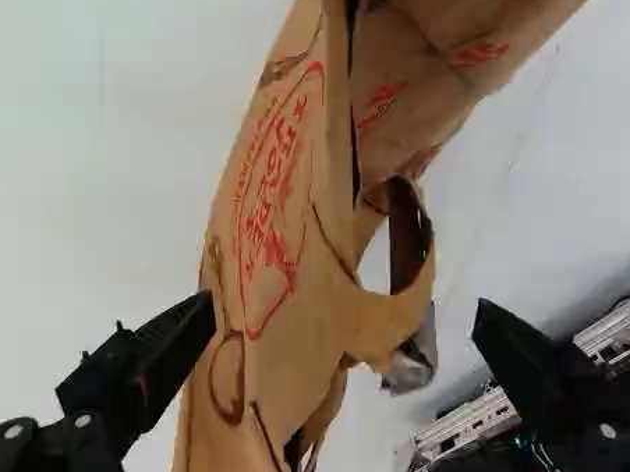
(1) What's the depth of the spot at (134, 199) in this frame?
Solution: 48.5 centimetres.
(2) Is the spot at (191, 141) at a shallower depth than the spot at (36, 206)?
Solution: Yes.
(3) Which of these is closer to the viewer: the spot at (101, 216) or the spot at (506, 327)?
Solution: The spot at (506, 327).
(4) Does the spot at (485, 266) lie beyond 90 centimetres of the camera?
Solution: No.
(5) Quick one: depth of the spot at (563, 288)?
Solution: 46.4 centimetres.
